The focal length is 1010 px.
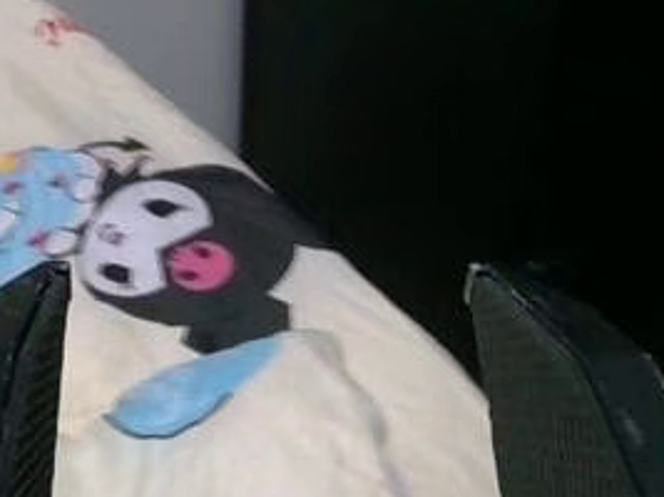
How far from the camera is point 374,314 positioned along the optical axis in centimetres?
58.5

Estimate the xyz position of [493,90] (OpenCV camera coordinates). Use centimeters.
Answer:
(14.3, -14.4, 93.7)

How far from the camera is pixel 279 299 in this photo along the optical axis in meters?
0.586

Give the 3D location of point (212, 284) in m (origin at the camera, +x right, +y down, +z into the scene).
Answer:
(-0.070, 0.021, 0.591)

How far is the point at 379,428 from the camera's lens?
1.446 feet

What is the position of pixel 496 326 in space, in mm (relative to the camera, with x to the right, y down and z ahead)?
(17, 8, 112)

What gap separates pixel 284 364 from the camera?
1.463 ft

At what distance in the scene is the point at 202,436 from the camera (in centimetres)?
42.1

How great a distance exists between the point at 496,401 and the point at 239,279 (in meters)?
0.488

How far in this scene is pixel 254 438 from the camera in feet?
1.370

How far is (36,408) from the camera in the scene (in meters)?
0.088

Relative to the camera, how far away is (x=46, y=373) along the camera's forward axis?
94mm

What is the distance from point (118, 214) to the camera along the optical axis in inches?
24.88
